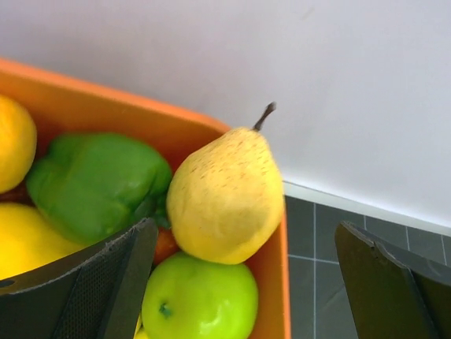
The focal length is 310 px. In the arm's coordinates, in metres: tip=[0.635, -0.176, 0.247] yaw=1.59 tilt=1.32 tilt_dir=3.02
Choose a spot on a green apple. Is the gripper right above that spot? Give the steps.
Green apple: at (200, 303)
Spot straight below the gripper: (213, 246)
Error right in the picture ~ 0.001 m
Error up in the picture ~ -0.031 m
Picture right, in the arm's axes = (cos(yaw), sin(yaw)) = (cos(1.59), sin(1.59)) = (-0.019, 1.000)
Picture up, in the arm's axes = (-sin(yaw), cos(yaw)) = (-1.000, -0.019)
Move = error right * picture right + error up * picture up = 0.001 * (-0.019, 1.000) + (-0.031) * (-1.000, -0.019) = (0.031, 0.002) m
Goal = tip + move = (0.635, -0.176) + (0.031, 0.002) = (0.666, -0.174) m
Distance to move = sqrt(0.031**2 + 0.002**2) = 0.031 m
Lined up (within 0.02 m)? 0.031 >= 0.02, so no
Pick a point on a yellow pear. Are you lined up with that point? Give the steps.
Yellow pear: at (224, 199)
Spot straight below the gripper: (213, 246)
Error right in the picture ~ -0.003 m
Error up in the picture ~ 0.021 m
Picture right, in the arm's axes = (cos(yaw), sin(yaw)) = (cos(1.59), sin(1.59)) = (-0.019, 1.000)
Picture up, in the arm's axes = (-sin(yaw), cos(yaw)) = (-1.000, -0.019)
Move = error right * picture right + error up * picture up = -0.003 * (-0.019, 1.000) + 0.021 * (-1.000, -0.019) = (-0.021, -0.003) m
Goal = tip + move = (0.635, -0.176) + (-0.021, -0.003) = (0.614, -0.179) m
Distance to move = sqrt((-0.021)**2 + (-0.003)**2) = 0.021 m
Lined up (within 0.02 m)? 0.021 >= 0.02, so no
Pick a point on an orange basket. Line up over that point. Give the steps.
Orange basket: at (61, 102)
Spot straight below the gripper: (213, 246)
Error right in the picture ~ -0.095 m
Error up in the picture ~ 0.081 m
Picture right, in the arm's axes = (cos(yaw), sin(yaw)) = (cos(1.59), sin(1.59)) = (-0.019, 1.000)
Picture up, in the arm's axes = (-sin(yaw), cos(yaw)) = (-1.000, -0.019)
Move = error right * picture right + error up * picture up = -0.095 * (-0.019, 1.000) + 0.081 * (-1.000, -0.019) = (-0.079, -0.097) m
Goal = tip + move = (0.635, -0.176) + (-0.079, -0.097) = (0.556, -0.273) m
Distance to move = sqrt((-0.079)**2 + (-0.097)**2) = 0.125 m
Lined up already (within 0.02 m)? 0.125 >= 0.02, so no
